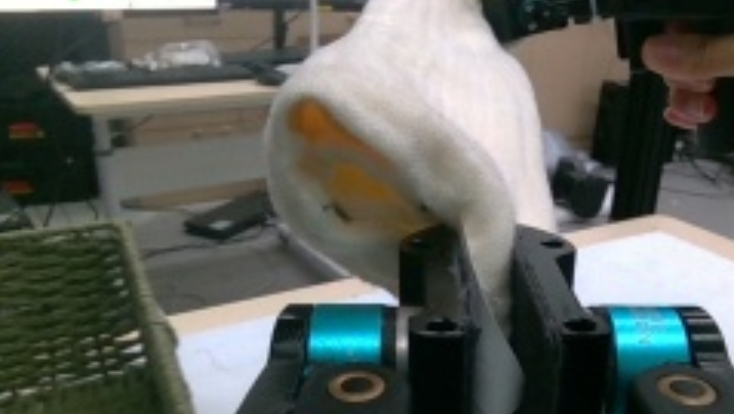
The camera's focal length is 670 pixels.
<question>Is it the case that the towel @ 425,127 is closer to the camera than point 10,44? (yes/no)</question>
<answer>yes</answer>
